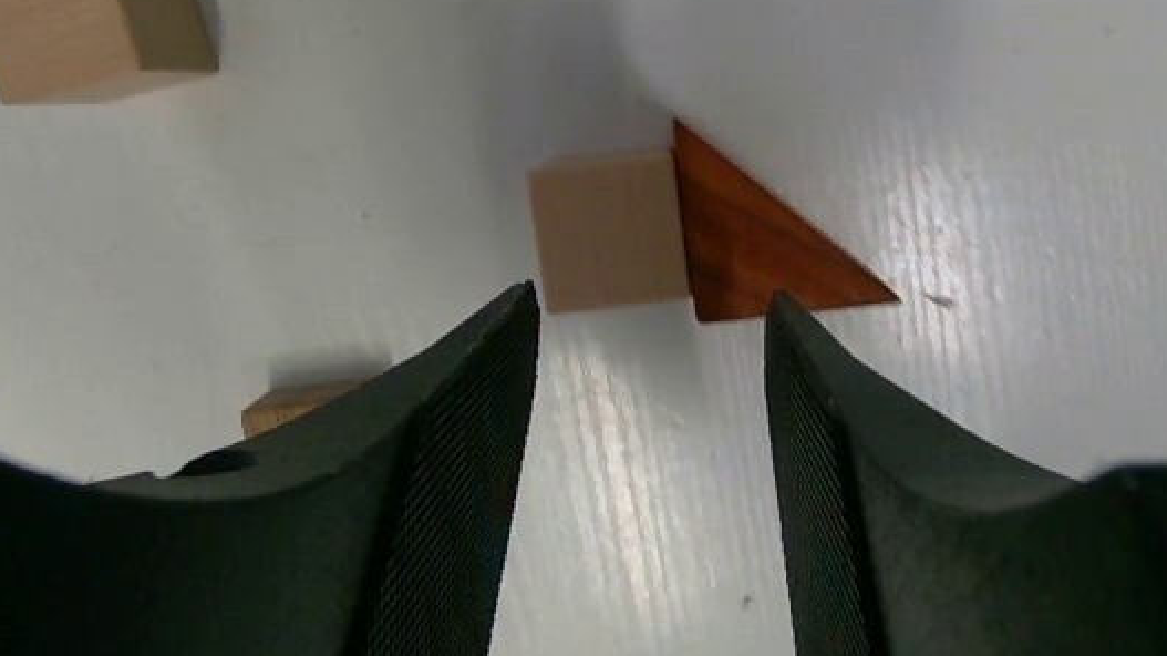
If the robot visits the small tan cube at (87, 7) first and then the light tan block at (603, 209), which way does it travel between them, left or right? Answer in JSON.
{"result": "right"}
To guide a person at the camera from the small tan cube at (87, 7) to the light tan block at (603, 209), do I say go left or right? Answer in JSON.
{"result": "right"}
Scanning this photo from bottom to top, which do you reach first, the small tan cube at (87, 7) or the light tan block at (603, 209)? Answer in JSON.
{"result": "the light tan block"}
